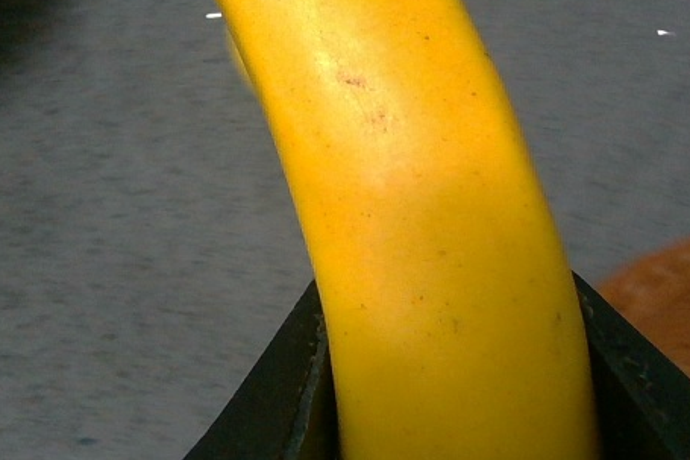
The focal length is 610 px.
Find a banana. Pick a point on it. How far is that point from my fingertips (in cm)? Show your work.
Where the fingertips would meet: pixel (421, 290), depth ≈ 10.0 cm
Banana: pixel (458, 351), depth ≈ 6.6 cm
Forward = object depth − fingertip depth = 6.6 − 10.0 = -3.4 cm
Right of the fingertips ≈ 0.1 cm
Down from the fingertips ≈ -0.1 cm
Total distance = √(forward² + right² + down²) = √((-3.4)² + 0.1² + (-0.1)²) = 3.4 cm
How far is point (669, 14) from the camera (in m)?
0.352
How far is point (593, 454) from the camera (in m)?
0.074
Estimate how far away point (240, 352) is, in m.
0.229
